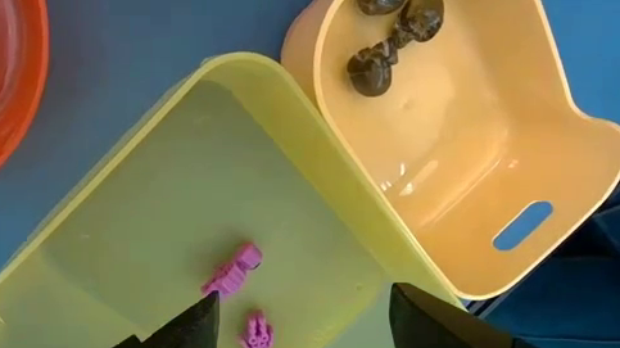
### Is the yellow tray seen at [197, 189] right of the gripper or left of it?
Left.

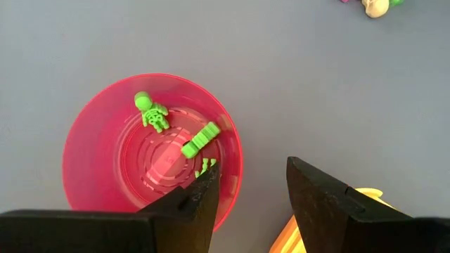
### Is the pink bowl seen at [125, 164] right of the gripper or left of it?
Left.

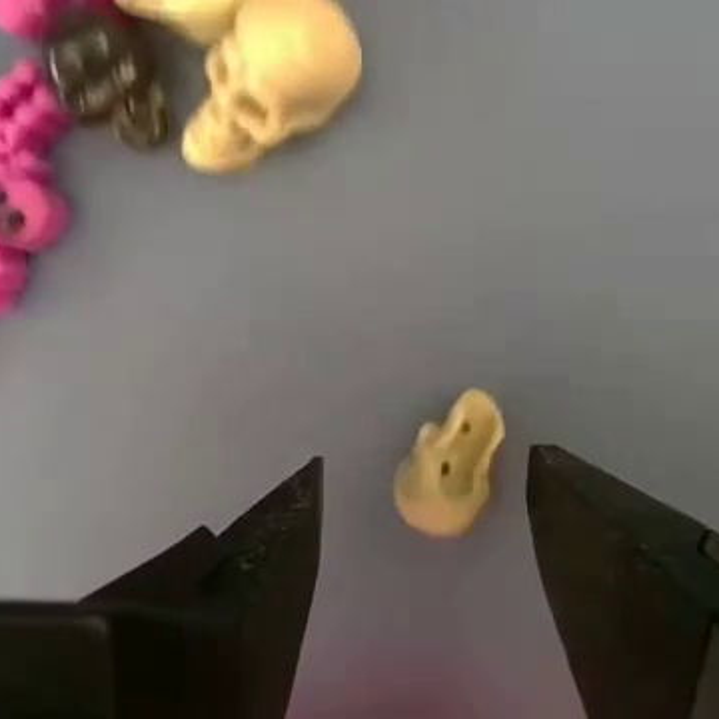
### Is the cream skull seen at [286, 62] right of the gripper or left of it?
Left.

